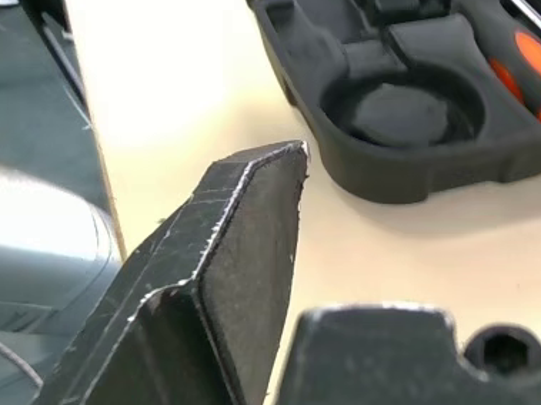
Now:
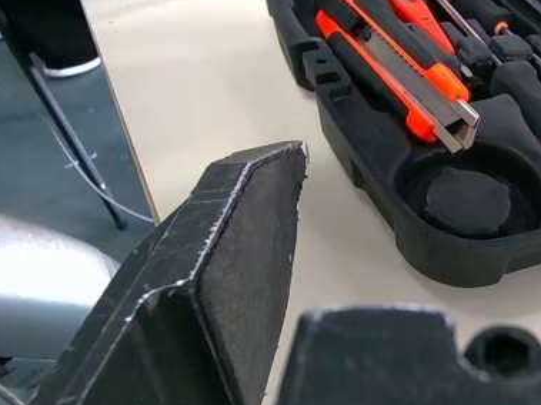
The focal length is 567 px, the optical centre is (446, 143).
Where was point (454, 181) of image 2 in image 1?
[389, 97]
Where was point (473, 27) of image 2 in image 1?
out of view
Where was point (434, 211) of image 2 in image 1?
[361, 125]
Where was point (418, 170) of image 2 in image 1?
[354, 87]
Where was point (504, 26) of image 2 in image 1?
out of view
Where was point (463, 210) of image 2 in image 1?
[394, 126]
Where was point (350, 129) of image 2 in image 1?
[284, 43]
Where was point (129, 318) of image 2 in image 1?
on the gripper
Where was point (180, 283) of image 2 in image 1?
on the gripper
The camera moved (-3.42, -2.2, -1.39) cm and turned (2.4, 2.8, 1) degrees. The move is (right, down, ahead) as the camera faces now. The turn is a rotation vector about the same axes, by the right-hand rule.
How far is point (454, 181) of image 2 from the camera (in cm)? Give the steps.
Match in image 1: (389, 97)
Lens distortion: small
Without the rotation = (389, 97) rotated by (-2.4, -2.8, -1) degrees = (360, 122)
Shift in x = 360 - 454 = -94 px
Pixels from centre = 360 - 446 = -86 px
Depth = (focal length · move right - pixels from centre · move ahead) / shift = (567 · (-3.42) - (-86) · (-1.39)) / (-94) = (-1939.14 - 119.54) / (-94) = -2058.68 / (-94) = 21.9 cm
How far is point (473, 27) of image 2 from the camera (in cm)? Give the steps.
Match in image 1: out of view, so can't triangulate
Estimated depth ≈ 30.7 cm
